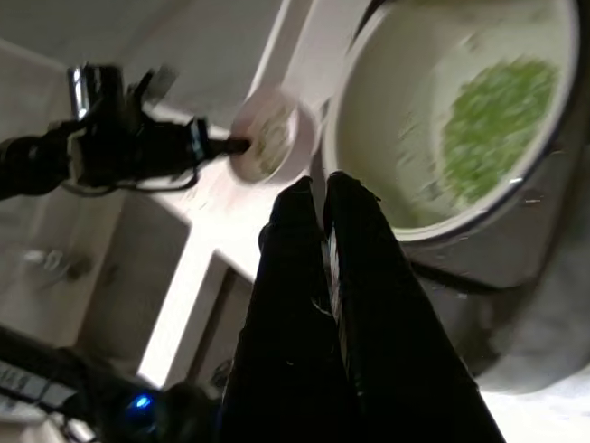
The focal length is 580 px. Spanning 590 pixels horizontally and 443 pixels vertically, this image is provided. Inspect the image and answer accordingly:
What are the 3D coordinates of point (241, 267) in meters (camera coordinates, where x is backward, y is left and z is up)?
(-0.913, 0.087, -0.072)

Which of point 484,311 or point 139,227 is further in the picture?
point 139,227

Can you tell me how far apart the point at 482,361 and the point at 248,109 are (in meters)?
0.595

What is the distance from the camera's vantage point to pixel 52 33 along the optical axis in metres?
0.763

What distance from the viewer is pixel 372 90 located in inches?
21.67

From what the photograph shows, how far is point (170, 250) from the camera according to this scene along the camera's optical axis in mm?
1474

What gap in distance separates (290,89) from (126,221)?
66.0 cm

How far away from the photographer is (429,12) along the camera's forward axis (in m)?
0.512

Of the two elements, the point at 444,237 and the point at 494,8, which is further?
the point at 494,8

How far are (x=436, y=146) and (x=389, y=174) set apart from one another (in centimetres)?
5.6

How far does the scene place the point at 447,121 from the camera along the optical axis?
0.571m

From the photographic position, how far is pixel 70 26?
0.774 metres

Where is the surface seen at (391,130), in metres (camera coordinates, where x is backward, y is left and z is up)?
(-0.567, -0.092, 0.088)

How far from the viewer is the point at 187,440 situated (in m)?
0.686

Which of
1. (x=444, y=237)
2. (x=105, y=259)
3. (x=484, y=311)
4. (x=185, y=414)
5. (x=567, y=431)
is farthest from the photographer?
(x=105, y=259)

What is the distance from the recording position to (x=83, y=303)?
142.0 cm

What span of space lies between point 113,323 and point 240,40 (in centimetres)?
86.1

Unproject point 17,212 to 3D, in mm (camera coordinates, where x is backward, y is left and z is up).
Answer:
(-1357, 661, 22)

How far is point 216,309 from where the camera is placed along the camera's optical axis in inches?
40.72

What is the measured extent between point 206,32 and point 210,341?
531mm

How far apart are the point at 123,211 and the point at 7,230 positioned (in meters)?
0.278

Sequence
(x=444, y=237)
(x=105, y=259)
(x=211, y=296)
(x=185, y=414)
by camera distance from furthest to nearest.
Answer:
(x=105, y=259) → (x=211, y=296) → (x=185, y=414) → (x=444, y=237)
